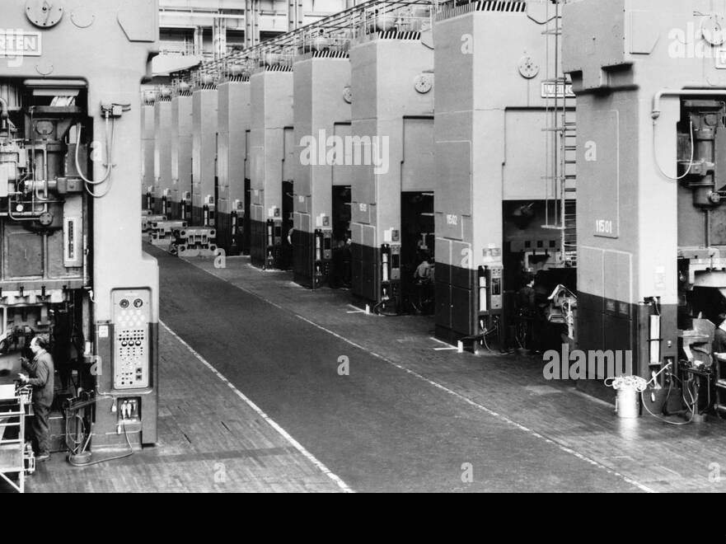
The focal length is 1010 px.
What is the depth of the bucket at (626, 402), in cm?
1077.3
